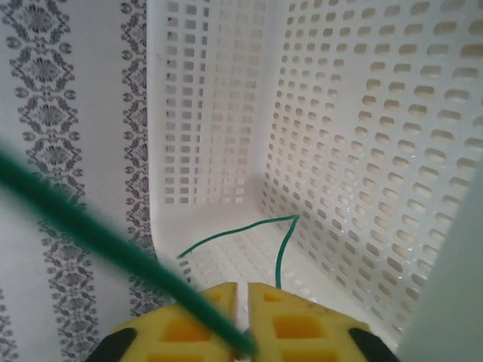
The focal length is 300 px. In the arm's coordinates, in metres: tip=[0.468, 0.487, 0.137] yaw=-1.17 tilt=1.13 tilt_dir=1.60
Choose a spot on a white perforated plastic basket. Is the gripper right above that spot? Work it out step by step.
White perforated plastic basket: pixel (330, 112)
Where the gripper would land: (448, 243)
Gap right in the picture ≈ -0.081 m
Gap up in the picture ≈ 0.071 m
Picture right, in the arm's axes = (cos(yaw), sin(yaw)) = (cos(-1.17), sin(-1.17)) = (0.390, -0.921)
Picture up, in the arm's axes = (-sin(yaw), cos(yaw)) = (0.921, 0.390)
Move = gap right × picture right + gap up × picture up = -0.081 × (0.390, -0.921) + 0.071 × (0.921, 0.390) = (0.034, 0.102) m
Goal = tip + move = (0.468, 0.487) + (0.034, 0.102) = (0.502, 0.589) m
Distance to move = √(0.034² + 0.102²) = 0.108 m
Lined up (within 0.02 m)? 0.108 ≥ 0.02, so no
